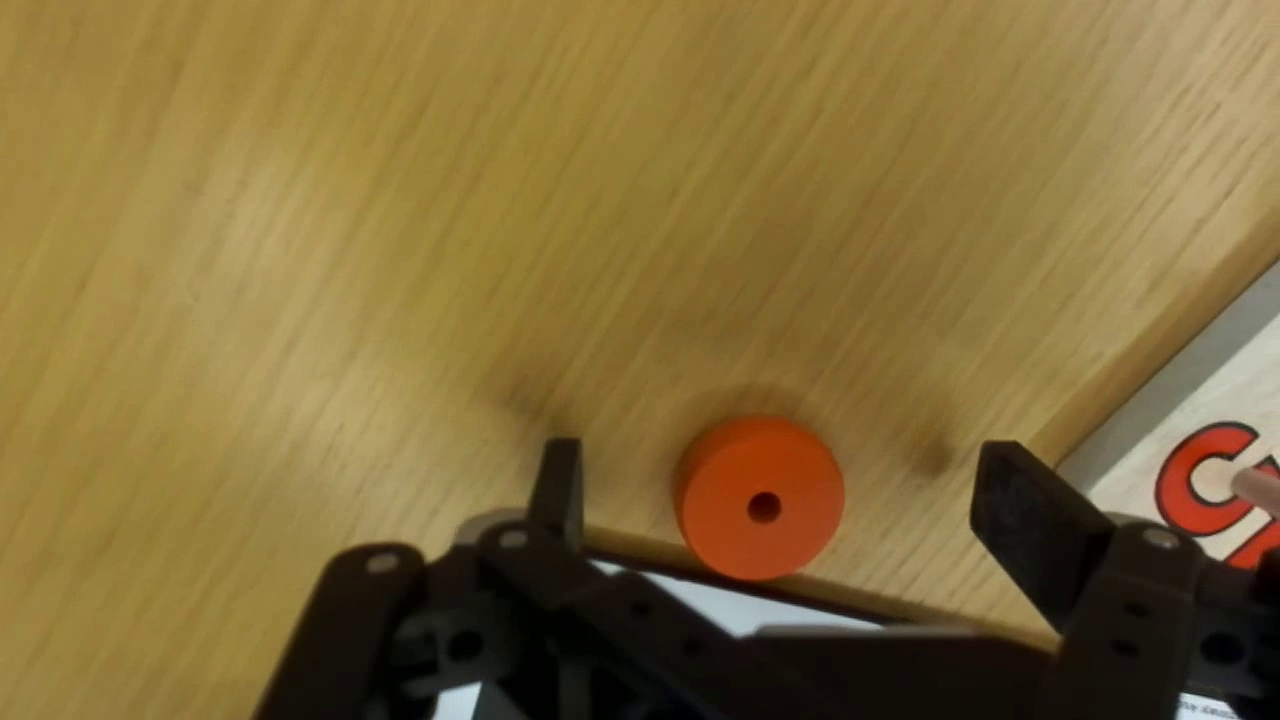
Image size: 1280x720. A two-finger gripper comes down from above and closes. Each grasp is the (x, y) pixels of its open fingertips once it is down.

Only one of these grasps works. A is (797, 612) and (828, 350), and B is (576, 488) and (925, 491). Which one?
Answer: B

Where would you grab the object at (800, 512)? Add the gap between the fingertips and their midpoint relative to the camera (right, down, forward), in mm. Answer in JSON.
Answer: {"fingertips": [[634, 544], [876, 437]], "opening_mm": 59, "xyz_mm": [25, 29, 165]}

